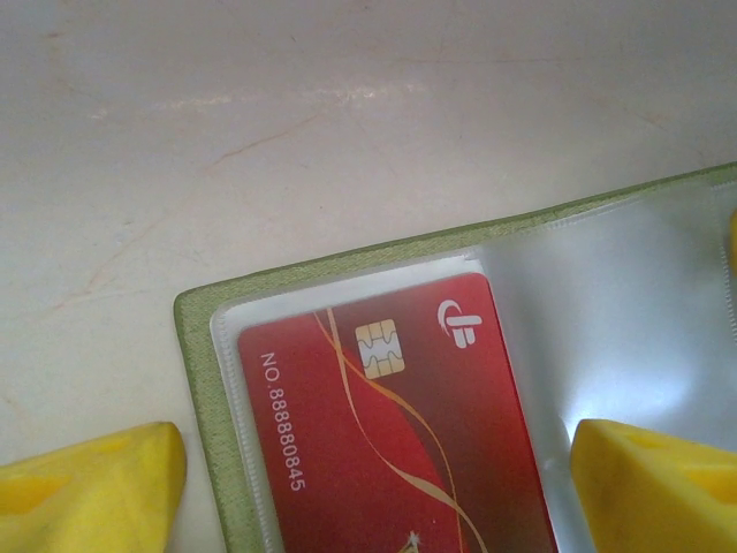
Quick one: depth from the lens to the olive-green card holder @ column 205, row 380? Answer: Close to 96 millimetres.
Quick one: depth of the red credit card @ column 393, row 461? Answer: Close to 92 millimetres.
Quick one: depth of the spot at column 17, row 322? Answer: Close to 93 millimetres.
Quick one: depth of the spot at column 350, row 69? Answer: Close to 112 millimetres.
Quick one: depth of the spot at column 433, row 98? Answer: Close to 115 millimetres.
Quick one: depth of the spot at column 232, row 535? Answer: Close to 93 millimetres.
